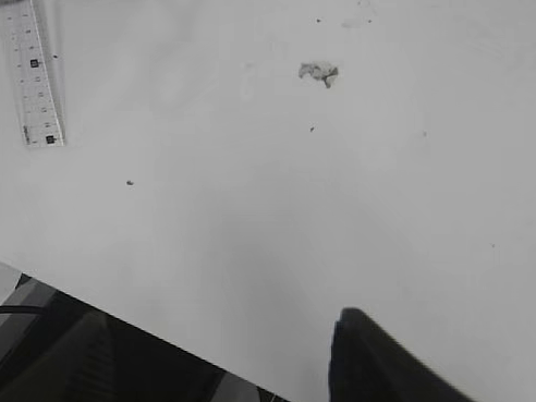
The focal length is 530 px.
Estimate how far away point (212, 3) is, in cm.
34.0
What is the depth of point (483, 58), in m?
0.322
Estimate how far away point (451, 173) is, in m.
0.330
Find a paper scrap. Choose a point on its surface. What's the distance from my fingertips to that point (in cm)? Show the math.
Where the fingertips would meet: pixel (219, 325), depth ~ 12.1 cm
Paper scrap: pixel (318, 72), depth ~ 33.5 cm
Ahead = object depth - fingertip depth = 33.5 - 12.1 = 21.4 cm
Right of the fingertips ~ 6.0 cm
Down from the fingertips ~ -11.4 cm
Straight-line distance = sqrt(ahead**2 + right**2 + down**2) = sqrt(21.4**2 + 6.0**2 + (-11.4)**2) = 25.0 cm
